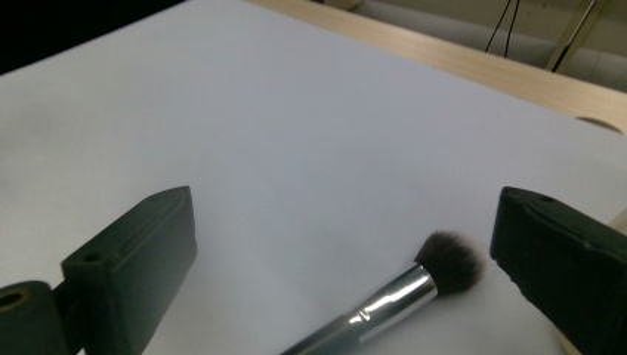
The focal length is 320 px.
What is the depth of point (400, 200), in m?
0.227
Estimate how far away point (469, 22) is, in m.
1.290
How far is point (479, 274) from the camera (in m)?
0.173
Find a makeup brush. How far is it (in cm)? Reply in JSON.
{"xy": [445, 272], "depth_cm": 17.2}
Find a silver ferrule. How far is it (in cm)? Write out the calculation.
Pixel: (410, 292)
Edges: (353, 329), (430, 276)
Span in the image = sqrt((430 - 353)**2 + (329 - 276)**2) = 93 px
Actual span ~ 5.0 cm
Depth = focal length * actual span / span in the image = 320 * 5.0 / 93 = 17.2 cm
